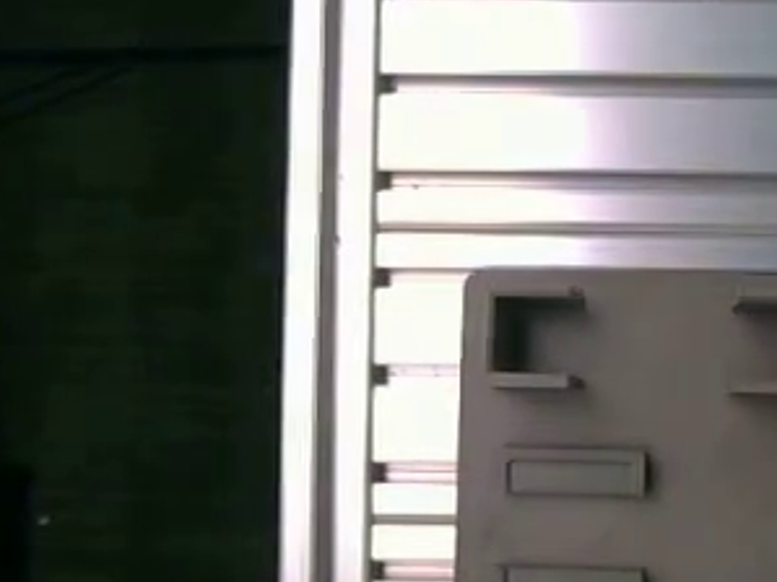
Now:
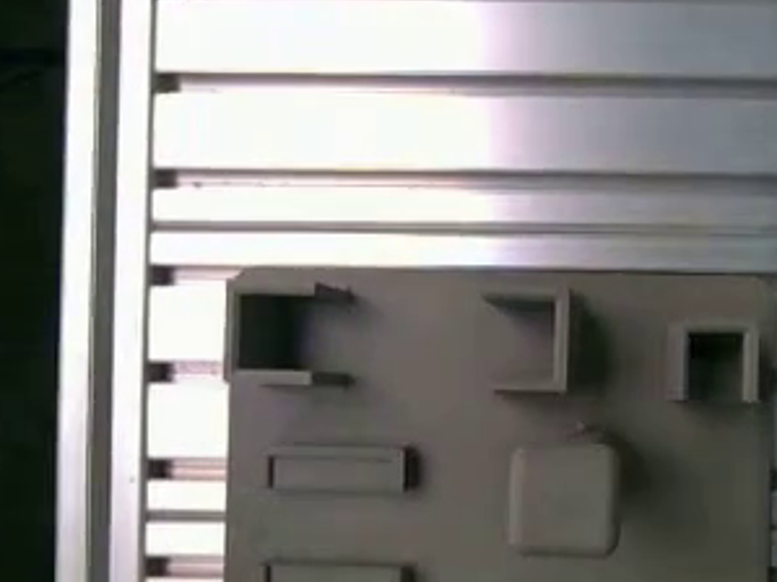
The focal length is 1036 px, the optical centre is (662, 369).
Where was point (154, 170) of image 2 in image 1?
[378, 171]
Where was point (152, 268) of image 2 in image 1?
[376, 270]
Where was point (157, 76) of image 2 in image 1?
[380, 78]
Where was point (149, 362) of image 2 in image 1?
[374, 364]
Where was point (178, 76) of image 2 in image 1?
[398, 77]
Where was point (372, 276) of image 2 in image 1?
[603, 279]
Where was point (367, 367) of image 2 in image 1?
[593, 370]
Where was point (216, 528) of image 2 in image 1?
[444, 532]
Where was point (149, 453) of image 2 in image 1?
[374, 456]
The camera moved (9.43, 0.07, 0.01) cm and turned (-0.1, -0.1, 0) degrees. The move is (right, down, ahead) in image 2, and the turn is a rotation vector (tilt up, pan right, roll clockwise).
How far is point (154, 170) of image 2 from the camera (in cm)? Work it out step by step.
Match in image 1: (378, 171)
Lens distortion: small
With the camera's turn undone = (378, 171) rotated by (0.1, 0.1, 0) degrees = (380, 169)
Parallax in x = 380 − 154 = 226 px
Pixels from centre = 380 − 662 = -282 px
Depth = (focal length × move right − pixels from centre × move ahead) ÷ parallax = (1036 × 9.43 − (-282) × 0.01) ÷ 226 = (9769.48 − (-2.82)) ÷ 226 = 9772.3 ÷ 226 = 43.2 cm
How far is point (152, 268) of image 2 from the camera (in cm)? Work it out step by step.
Match in image 1: (376, 270)
Lens distortion: small
With the camera's turn undone = (376, 270) rotated by (0.1, 0.1, 0) degrees = (378, 268)
Parallax in x = 378 − 152 = 226 px
Pixels from centre = 378 − 662 = -284 px
Depth = (focal length × move right − pixels from centre × move ahead) ÷ parallax = (1036 × 9.43 − (-284) × 0.01) ÷ 226 = (9769.48 − (-2.84)) ÷ 226 = 9772.32 ÷ 226 = 43.2 cm
